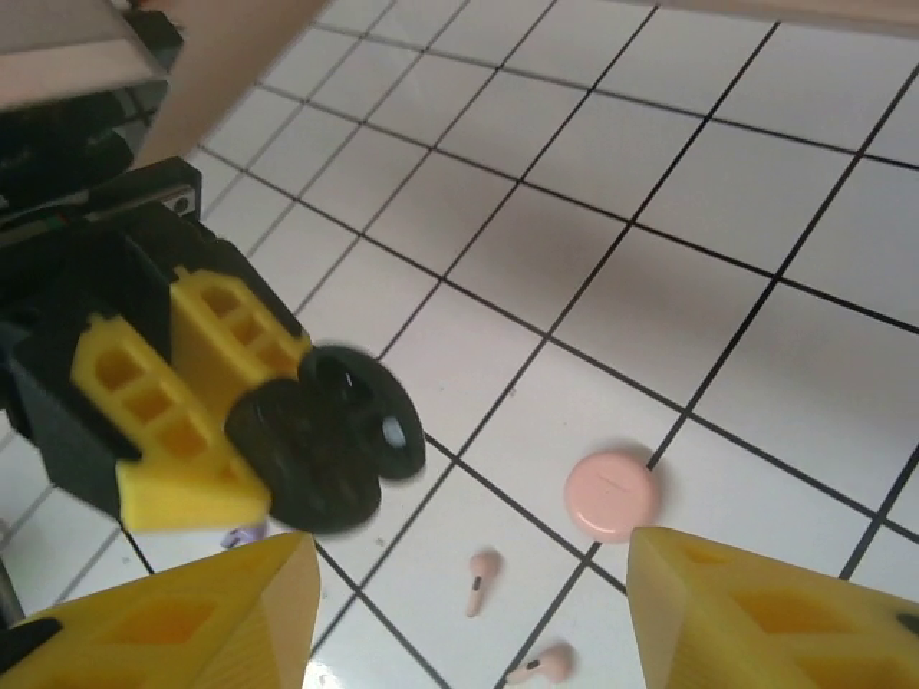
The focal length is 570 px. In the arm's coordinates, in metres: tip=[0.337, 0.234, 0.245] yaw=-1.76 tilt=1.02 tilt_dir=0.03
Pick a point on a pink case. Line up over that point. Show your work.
Pink case: pixel (615, 495)
Going straight down, the gripper lands at: (629, 635)
Gap right in the image ~ 0.005 m, after correcting for the viewing angle (in raw pixels, the point is left of the landing spot)
Gap up in the image ~ 0.065 m
Image right, in the arm's axes = (cos(yaw), sin(yaw)) = (cos(-1.76), sin(-1.76)) = (-0.188, -0.982)
Image up, in the arm's axes = (-sin(yaw), cos(yaw)) = (0.982, -0.188)
Move = gap right * image right + gap up * image up = 0.005 * (-0.188, -0.982) + 0.065 * (0.982, -0.188) = (0.063, -0.017) m
Goal = tip + move = (0.337, 0.234) + (0.063, -0.017) = (0.400, 0.217) m
Distance to move = sqrt(0.063**2 + (-0.017)**2) = 0.065 m
Already lined up (within 0.02 m)? 0.065 >= 0.02, so no
